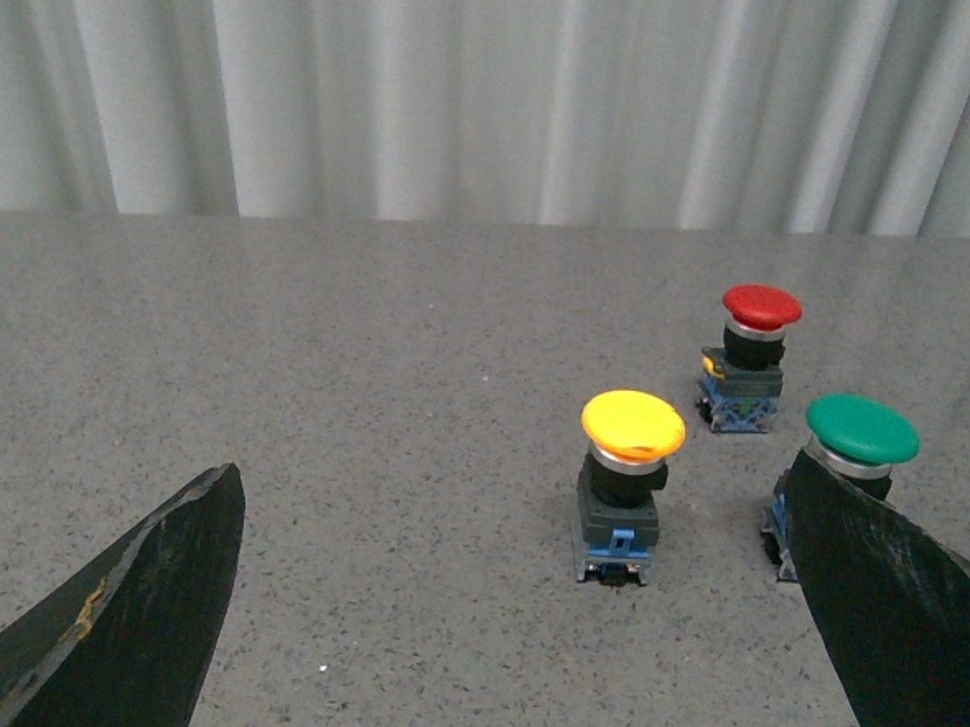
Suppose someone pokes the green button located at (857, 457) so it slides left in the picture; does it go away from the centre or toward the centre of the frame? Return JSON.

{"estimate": "toward the centre"}

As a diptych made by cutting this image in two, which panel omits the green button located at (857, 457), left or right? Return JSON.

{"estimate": "left"}

